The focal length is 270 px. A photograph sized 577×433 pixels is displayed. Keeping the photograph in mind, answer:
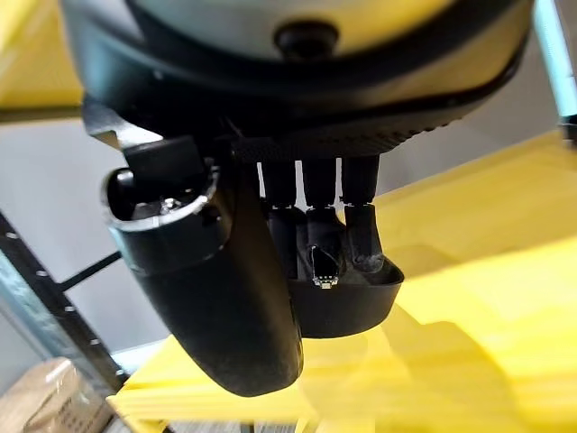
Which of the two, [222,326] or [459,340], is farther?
[459,340]

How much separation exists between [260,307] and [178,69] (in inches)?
2.10

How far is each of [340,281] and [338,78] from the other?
9.2 centimetres

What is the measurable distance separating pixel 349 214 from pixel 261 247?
0.257 feet

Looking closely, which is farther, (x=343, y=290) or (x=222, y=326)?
(x=343, y=290)

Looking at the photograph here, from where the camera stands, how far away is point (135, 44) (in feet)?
0.141

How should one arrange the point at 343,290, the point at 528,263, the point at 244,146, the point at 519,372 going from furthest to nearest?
the point at 528,263, the point at 519,372, the point at 343,290, the point at 244,146

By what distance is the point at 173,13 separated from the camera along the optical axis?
0.131 feet

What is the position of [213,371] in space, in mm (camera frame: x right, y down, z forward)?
(-21, 41, 77)

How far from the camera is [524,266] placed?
23.0 cm

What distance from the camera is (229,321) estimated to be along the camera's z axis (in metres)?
0.067

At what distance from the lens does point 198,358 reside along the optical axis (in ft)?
0.242

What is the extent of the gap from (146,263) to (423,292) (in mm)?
272

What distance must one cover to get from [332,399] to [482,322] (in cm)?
13.5

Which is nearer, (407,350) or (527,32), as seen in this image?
(527,32)

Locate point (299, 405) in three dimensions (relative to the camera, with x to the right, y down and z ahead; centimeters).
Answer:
(1.2, 16.4, 24.6)

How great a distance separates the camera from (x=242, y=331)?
0.229 feet

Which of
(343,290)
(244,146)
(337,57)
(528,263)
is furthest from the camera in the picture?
(528,263)

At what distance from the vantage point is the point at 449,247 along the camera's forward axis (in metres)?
0.306

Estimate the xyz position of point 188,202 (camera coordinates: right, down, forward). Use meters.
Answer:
(-0.020, -0.005, 0.057)

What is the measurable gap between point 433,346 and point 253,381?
18.5 cm

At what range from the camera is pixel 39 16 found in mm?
200

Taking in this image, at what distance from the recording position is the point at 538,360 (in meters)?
0.166
